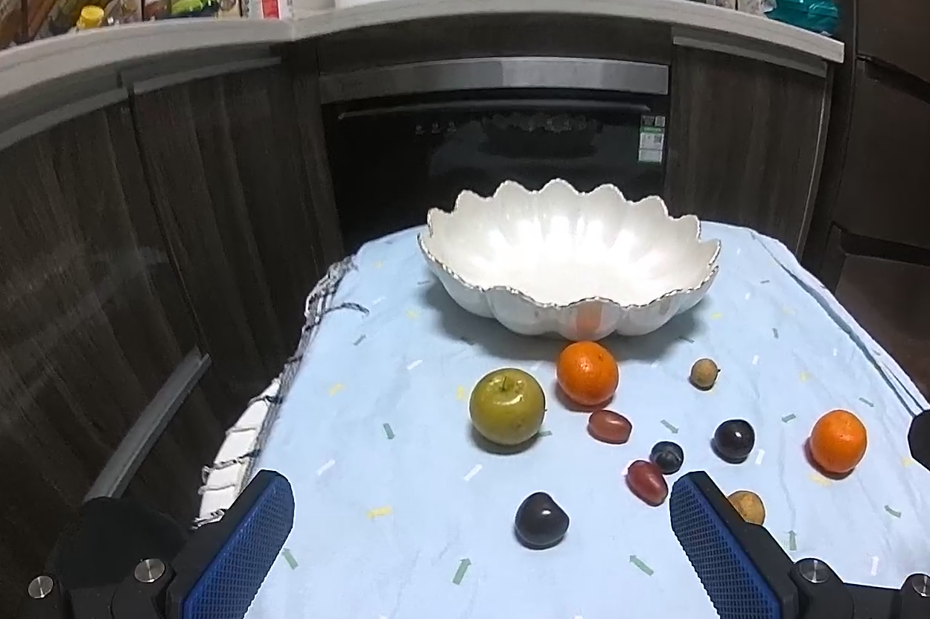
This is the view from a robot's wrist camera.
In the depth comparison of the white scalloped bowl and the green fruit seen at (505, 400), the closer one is the green fruit.
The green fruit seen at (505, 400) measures 1.8 inches across.
